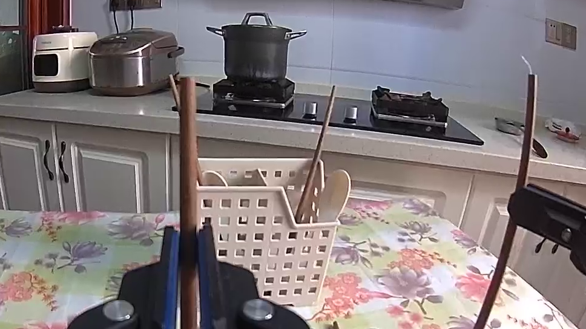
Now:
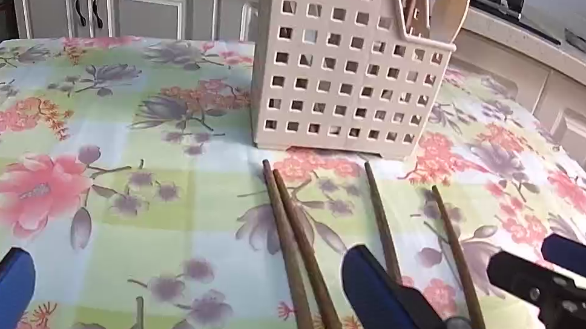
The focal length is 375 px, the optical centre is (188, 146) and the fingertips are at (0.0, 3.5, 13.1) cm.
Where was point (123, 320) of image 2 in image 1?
out of view
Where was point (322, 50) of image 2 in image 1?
[233, 245]
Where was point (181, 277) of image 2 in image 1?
out of view
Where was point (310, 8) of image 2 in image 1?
[221, 219]
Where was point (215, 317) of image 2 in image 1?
out of view
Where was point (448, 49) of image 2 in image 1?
[333, 225]
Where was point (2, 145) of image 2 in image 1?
[7, 313]
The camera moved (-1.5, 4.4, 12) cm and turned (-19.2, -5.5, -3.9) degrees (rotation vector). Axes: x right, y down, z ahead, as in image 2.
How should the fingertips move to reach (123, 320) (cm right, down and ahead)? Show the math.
Match in image 1: out of view, so can't triangulate
Depth ≈ 16.9 cm
Right of the camera ≈ -3.2 cm
Down from the camera ≈ 8.6 cm
Offset = (right, down, depth) - fingertips = (-3.2, 8.6, 16.9) - (0.0, 3.5, 13.1) = (-3.2, 5.1, 3.8) cm
Between the fingers? no
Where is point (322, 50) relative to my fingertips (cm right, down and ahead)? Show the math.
Match in image 1: (233, 245)
Lens distortion: too large to triangulate
Depth ≈ 23.5 cm
Right of the camera ≈ 9.0 cm
Down from the camera ≈ -6.5 cm
Offset = (right, down, depth) - fingertips = (9.0, -6.5, 23.5) - (0.0, 3.5, 13.1) = (9.0, -10.0, 10.4) cm
Between the fingers? no
